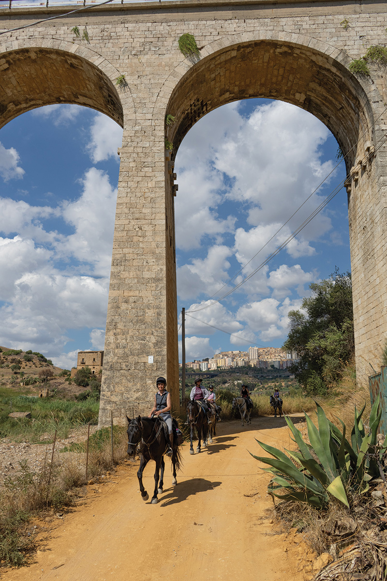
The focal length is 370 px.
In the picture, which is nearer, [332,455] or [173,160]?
[332,455]

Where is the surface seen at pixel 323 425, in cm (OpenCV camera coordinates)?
(152, 158, 431)

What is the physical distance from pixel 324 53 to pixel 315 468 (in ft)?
46.6

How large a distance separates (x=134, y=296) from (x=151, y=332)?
1.35 metres

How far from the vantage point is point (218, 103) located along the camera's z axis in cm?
1653

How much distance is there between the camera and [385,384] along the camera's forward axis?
546cm

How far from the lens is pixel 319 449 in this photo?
431 centimetres

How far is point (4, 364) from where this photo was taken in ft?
165

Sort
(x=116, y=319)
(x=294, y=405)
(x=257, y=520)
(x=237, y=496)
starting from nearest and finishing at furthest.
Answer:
(x=257, y=520) → (x=237, y=496) → (x=116, y=319) → (x=294, y=405)

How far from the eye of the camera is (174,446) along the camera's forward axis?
6449 mm

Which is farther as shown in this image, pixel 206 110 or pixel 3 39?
pixel 206 110

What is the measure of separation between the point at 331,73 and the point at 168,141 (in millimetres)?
6527

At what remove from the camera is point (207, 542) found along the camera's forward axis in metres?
4.64

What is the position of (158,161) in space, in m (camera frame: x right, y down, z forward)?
(-1.24, -4.62, 13.17)

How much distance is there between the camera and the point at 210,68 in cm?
1423

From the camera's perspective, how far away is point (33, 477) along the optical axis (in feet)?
22.7

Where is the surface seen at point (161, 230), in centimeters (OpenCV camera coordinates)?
(-111, -208, 1267)

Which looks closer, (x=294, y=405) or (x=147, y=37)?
(x=147, y=37)

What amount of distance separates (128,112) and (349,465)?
43.5 ft

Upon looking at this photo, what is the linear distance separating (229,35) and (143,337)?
37.8 feet

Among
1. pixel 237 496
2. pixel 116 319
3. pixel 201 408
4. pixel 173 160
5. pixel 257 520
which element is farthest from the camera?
pixel 173 160

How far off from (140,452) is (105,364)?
21.0 feet

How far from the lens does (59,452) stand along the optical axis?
9.05 m
